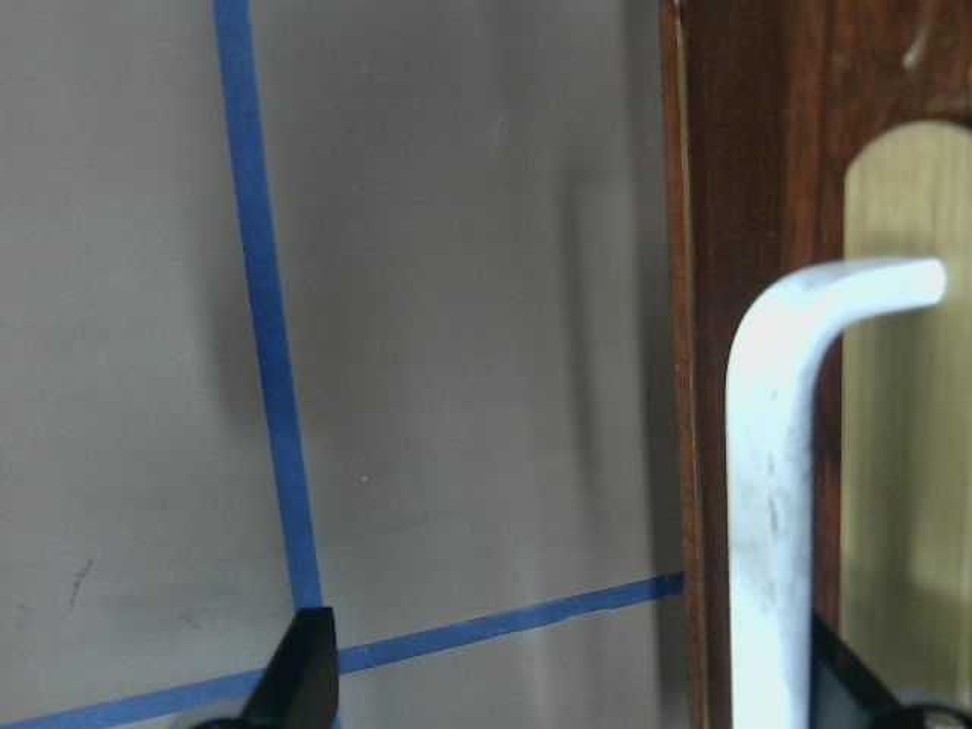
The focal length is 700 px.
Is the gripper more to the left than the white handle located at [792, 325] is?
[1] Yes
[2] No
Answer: [1]
